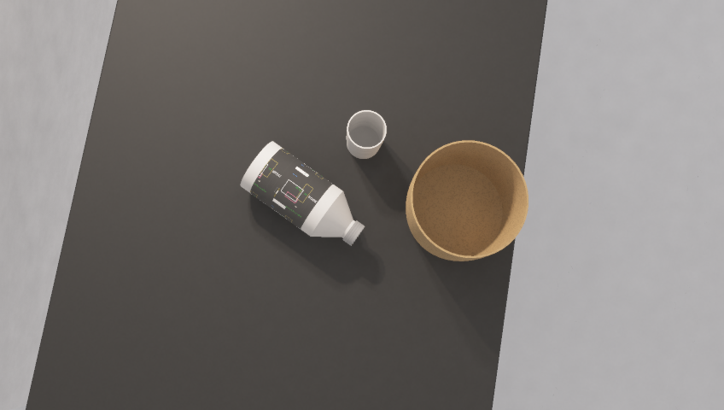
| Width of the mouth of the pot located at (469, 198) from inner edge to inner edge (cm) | 13.6 |
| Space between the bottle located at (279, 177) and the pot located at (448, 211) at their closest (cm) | 5.4 |
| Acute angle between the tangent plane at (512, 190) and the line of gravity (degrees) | 3 |
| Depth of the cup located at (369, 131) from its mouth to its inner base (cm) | 6.6 |
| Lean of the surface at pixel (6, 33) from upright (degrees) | 0 |
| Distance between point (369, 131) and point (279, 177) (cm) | 15.0 |
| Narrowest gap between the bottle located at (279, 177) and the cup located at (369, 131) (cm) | 5.1 |
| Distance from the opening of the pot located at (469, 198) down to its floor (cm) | 10.2 |
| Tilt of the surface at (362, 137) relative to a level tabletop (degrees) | 0 |
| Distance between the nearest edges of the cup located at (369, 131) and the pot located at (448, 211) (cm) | 5.6 |
